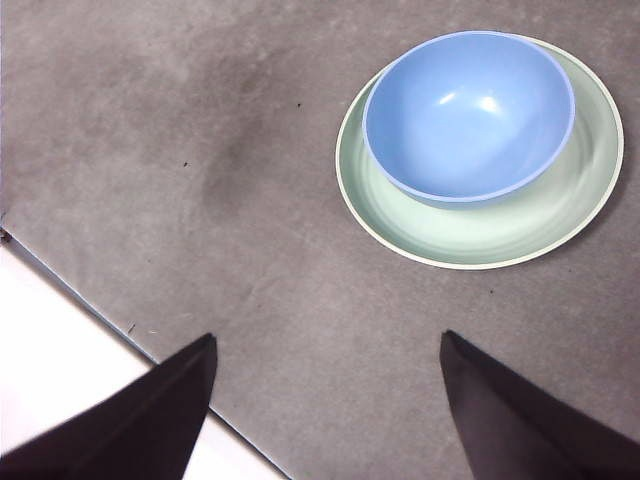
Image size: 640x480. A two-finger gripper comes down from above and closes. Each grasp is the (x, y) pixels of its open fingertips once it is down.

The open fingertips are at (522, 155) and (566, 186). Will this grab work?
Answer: Yes

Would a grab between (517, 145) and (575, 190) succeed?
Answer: Yes

